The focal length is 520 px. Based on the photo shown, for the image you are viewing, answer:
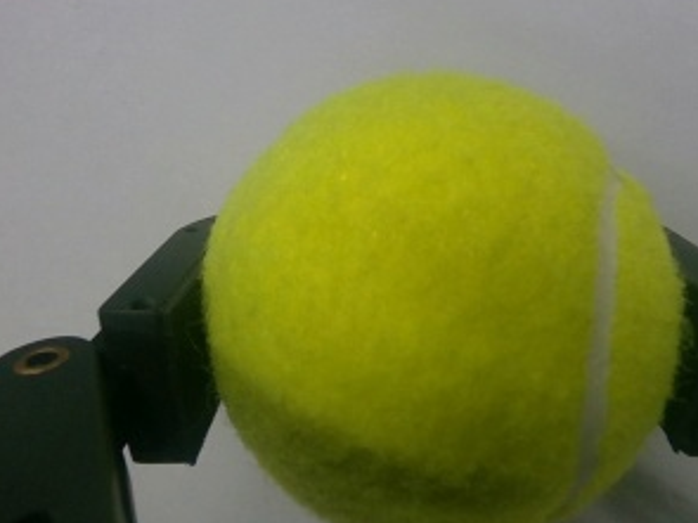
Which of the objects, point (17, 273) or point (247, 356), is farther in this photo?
point (17, 273)

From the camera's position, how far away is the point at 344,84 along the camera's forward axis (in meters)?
0.166

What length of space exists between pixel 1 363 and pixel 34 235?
124 millimetres

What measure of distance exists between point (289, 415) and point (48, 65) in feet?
0.698

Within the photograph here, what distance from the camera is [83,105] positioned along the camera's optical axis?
198 mm

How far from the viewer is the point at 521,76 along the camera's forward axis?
0.485ft

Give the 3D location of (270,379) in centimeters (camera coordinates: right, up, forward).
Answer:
(-0.9, -1.5, 6.4)

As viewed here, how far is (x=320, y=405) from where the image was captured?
0.061 m

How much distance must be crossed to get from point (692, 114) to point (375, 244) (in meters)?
0.118

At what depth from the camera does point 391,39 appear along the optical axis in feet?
0.549

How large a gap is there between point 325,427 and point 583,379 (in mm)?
32

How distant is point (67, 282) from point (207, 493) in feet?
0.272

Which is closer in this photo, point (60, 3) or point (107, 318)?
point (107, 318)

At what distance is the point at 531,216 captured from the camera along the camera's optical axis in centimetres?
5.9

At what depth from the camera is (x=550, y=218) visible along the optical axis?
0.060 meters

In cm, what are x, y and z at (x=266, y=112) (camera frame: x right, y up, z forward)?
(-2.7, 4.9, 17.1)

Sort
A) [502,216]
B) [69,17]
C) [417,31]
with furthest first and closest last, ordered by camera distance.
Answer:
[69,17]
[417,31]
[502,216]

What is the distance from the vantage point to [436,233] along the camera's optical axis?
59 mm

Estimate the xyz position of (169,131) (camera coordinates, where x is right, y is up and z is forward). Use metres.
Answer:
(-0.062, 0.045, 0.180)

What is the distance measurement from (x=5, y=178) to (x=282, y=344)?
7.12 inches

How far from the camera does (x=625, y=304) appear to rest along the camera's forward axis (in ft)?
0.204

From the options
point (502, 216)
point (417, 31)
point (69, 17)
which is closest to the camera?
point (502, 216)

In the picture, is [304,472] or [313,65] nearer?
[304,472]
